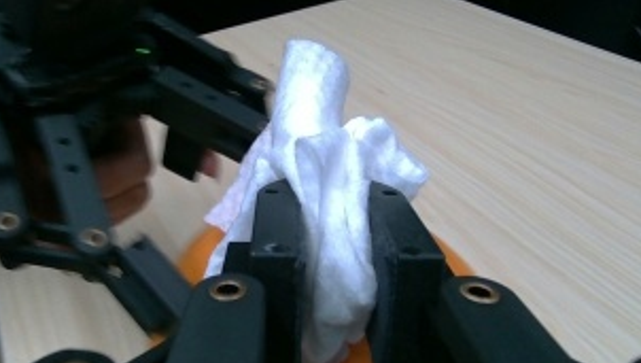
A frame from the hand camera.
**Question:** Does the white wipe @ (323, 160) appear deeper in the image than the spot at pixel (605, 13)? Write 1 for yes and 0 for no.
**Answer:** 0

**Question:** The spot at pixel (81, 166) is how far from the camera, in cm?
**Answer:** Approximately 12.1 cm.

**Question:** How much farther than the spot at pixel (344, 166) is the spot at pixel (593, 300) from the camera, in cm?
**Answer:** Roughly 17.2 cm farther from the camera.

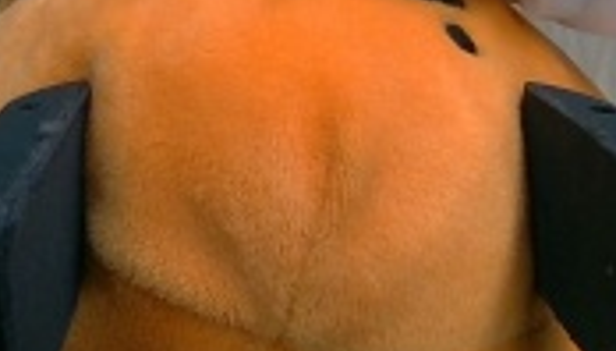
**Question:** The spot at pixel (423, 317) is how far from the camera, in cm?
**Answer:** Approximately 8.2 cm.

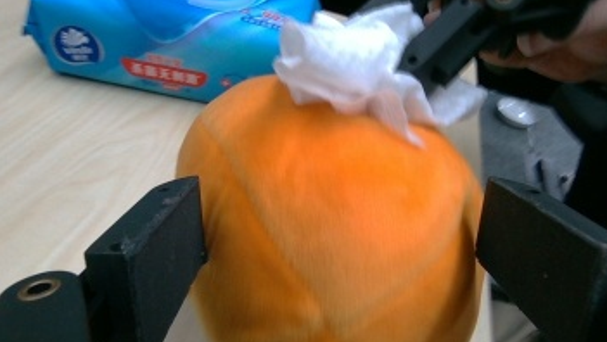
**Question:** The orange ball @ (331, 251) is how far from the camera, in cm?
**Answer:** Approximately 9.3 cm.

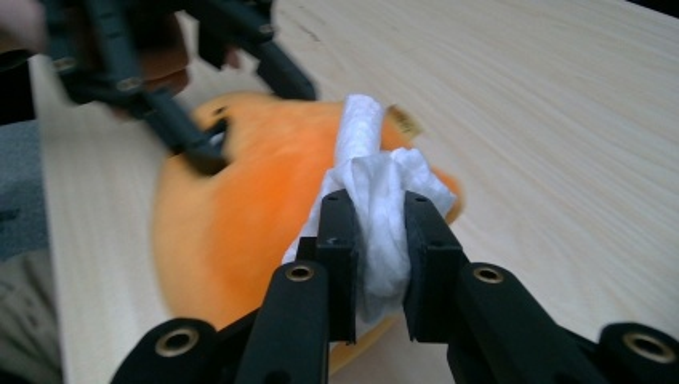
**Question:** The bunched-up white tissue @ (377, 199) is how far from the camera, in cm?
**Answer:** Approximately 8.5 cm.

